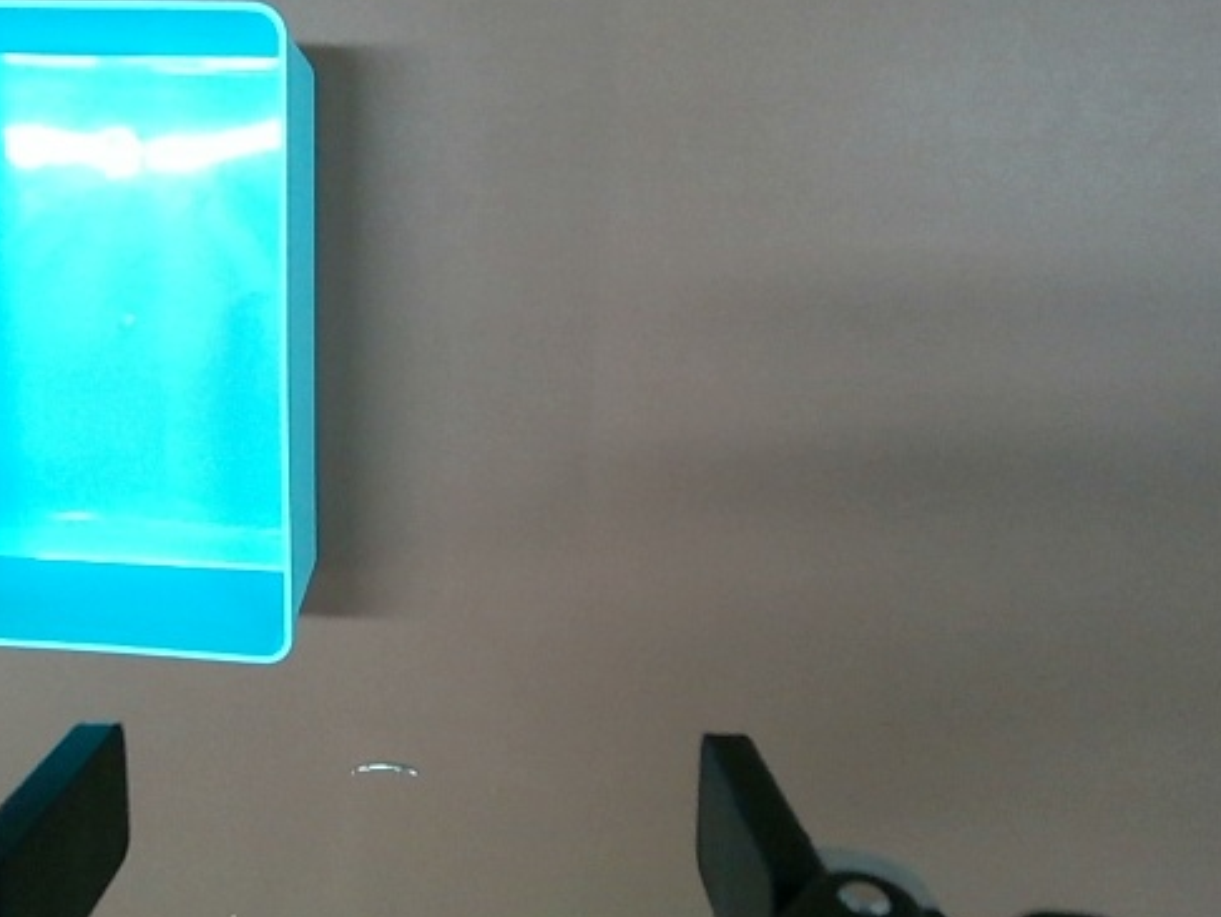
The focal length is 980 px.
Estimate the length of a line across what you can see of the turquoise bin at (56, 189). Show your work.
Physical size ≈ 32.3 cm
Opposite edges: (43, 2), (47, 647)
Apparent size = √((47 - 43)² + (647 - 2)²) = 645 px
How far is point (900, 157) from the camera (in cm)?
52.6
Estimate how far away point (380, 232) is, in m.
0.550
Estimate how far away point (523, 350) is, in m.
0.560
